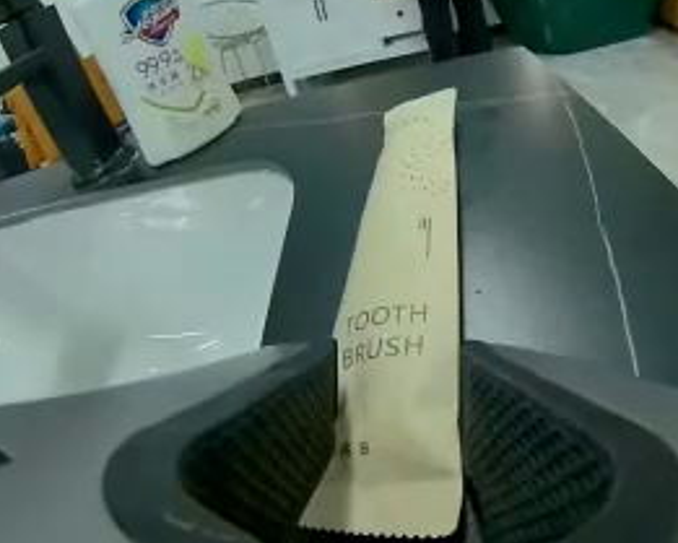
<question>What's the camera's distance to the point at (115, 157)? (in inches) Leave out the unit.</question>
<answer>13.3</answer>
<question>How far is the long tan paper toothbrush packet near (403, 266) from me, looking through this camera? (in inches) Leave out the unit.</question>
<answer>6.0</answer>
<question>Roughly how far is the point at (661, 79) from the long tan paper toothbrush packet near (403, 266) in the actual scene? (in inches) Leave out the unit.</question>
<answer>84.5</answer>
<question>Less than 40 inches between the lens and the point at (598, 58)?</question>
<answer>No</answer>
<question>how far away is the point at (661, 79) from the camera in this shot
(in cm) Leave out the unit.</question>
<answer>137.1</answer>
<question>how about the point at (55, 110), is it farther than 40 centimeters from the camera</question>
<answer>No</answer>
